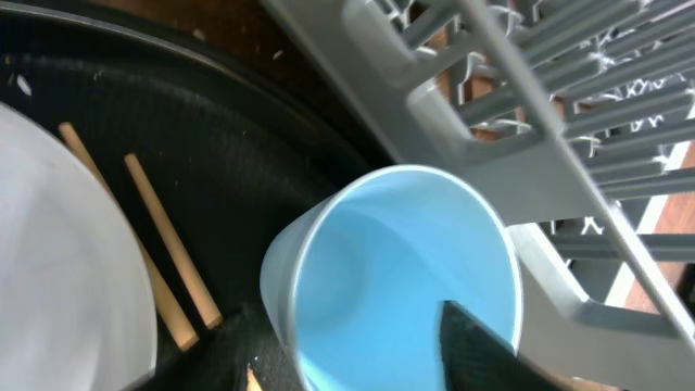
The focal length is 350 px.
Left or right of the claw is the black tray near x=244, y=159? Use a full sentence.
In this image, the black tray sits on the gripper's left.

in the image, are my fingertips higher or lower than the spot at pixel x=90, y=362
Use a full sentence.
The fingertips are higher in the image.

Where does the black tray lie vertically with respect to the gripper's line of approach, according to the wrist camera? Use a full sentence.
Relative to where the jaws point in the wrist view, the black tray is 0.015 metres up.

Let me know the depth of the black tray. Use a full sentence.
The black tray lies at roughly 0.165 metres from the camera.

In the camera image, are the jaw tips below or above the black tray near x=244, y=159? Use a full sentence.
In the camera image, the jaw tips are below the black tray near x=244, y=159.

